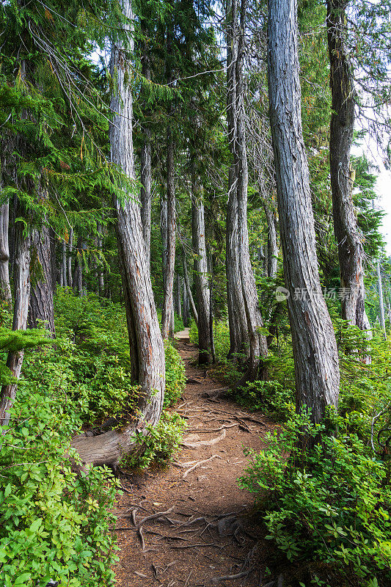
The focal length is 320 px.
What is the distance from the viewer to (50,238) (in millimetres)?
5863

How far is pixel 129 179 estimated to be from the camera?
4449 mm

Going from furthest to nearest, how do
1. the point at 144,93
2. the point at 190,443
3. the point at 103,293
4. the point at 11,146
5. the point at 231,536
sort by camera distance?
the point at 103,293 → the point at 144,93 → the point at 190,443 → the point at 11,146 → the point at 231,536

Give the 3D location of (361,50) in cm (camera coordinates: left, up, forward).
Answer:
(-304, 445, 580)

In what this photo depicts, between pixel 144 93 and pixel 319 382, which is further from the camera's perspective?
pixel 144 93

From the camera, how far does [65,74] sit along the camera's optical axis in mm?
3881

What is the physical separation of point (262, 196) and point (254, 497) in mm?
6665

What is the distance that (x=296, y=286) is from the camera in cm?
366

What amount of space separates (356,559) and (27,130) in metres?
4.95

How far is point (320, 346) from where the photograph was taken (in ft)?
11.6

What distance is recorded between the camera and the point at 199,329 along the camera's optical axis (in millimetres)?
10648

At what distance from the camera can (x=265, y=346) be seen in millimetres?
7535

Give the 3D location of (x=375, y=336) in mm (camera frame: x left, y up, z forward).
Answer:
(-3708, -885, 6531)

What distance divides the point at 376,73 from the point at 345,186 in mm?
2003

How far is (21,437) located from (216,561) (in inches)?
88.3

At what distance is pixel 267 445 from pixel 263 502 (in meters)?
1.99

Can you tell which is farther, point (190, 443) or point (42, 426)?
point (190, 443)

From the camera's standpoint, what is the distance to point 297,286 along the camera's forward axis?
3654 millimetres

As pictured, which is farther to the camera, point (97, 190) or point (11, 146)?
point (97, 190)

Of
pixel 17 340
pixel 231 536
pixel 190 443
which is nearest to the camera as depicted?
pixel 17 340

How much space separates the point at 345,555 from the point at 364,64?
24.4ft

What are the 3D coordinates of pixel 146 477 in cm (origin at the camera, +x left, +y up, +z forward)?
(69, -257, 442)

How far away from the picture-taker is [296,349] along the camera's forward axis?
143 inches
